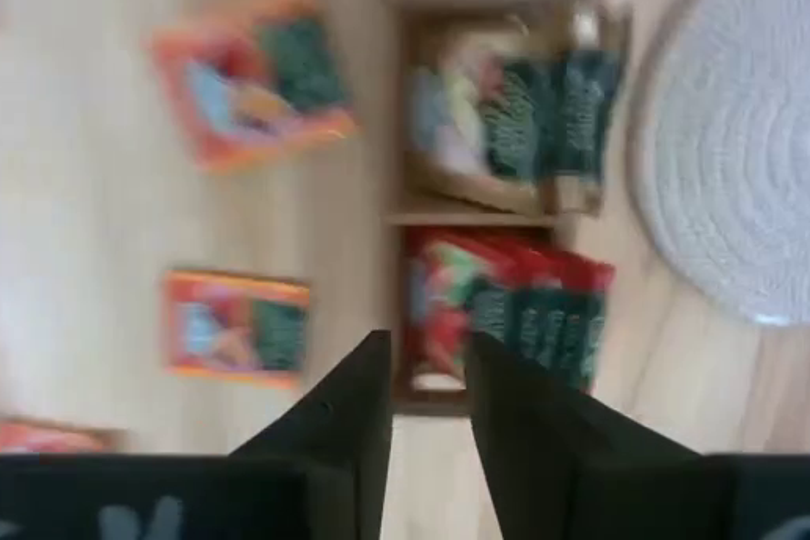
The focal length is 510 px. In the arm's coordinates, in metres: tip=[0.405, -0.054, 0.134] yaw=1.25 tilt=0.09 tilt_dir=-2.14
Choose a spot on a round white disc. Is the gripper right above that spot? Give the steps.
Round white disc: at (771, 148)
Going straight down, the gripper lands at: (428, 228)
Gap right in the picture ~ 0.148 m
Gap up in the picture ~ 0.028 m
Picture right, in the arm's axes = (cos(yaw), sin(yaw)) = (cos(1.25), sin(1.25)) = (0.315, 0.949)
Picture up, in the arm's axes = (-sin(yaw), cos(yaw)) = (-0.949, 0.315)
Move = gap right * picture right + gap up * picture up = 0.148 * (0.315, 0.949) + 0.028 * (-0.949, 0.315) = (0.020, 0.149) m
New position = tip + move = (0.405, -0.054) + (0.020, 0.149) = (0.425, 0.095) m
Length of the move = sqrt(0.020**2 + 0.149**2) = 0.150 m
Lined up (within 0.02 m)? 0.150 >= 0.02, so no
